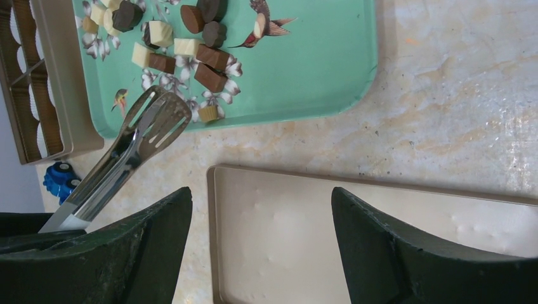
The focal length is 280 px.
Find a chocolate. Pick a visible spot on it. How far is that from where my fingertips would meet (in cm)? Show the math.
Where the fingertips would meet: at (261, 191), depth ≈ 14.9 cm
Chocolate: at (214, 34), depth ≈ 29.6 cm
Forward = object depth - fingertip depth = 29.6 - 14.9 = 14.7 cm
Right of the fingertips ≈ -5.6 cm
Down from the fingertips ≈ -15.0 cm
Total distance = √(forward² + right² + down²) = √(14.7² + (-5.6)² + (-15.0)²) = 21.7 cm
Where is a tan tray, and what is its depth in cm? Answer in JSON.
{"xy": [275, 253], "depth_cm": 32.1}
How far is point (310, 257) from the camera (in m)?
0.298
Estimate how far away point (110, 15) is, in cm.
39.0
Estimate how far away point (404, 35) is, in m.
0.225
